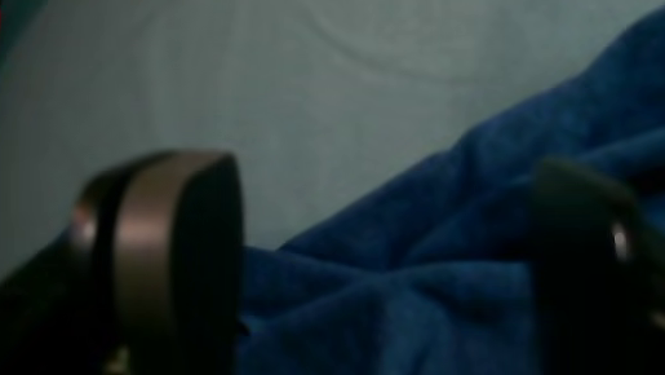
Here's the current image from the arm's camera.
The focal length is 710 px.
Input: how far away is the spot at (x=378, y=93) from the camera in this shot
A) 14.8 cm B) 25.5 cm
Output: B) 25.5 cm
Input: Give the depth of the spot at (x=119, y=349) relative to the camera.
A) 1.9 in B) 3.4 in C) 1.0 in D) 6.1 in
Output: B) 3.4 in
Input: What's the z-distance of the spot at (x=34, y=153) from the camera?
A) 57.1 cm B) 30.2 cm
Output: A) 57.1 cm
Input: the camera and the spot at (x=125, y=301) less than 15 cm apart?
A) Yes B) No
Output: A) Yes
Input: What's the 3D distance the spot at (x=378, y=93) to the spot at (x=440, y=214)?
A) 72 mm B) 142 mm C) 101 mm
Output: A) 72 mm
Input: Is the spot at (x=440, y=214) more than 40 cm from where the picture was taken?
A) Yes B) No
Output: B) No
